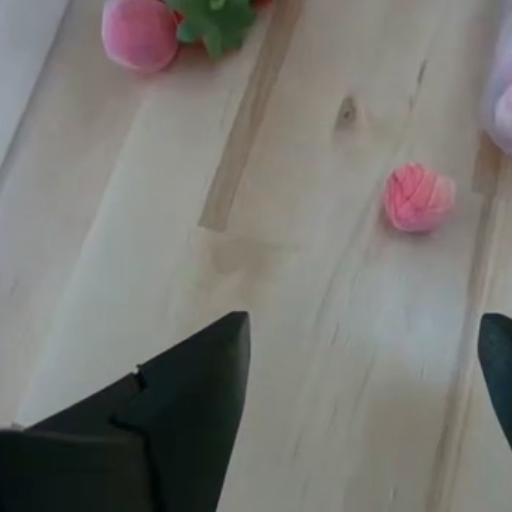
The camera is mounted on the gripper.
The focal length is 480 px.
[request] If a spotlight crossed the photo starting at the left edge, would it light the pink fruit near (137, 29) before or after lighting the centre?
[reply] Before.
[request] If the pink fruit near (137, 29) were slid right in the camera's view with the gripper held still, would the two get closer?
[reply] Yes.
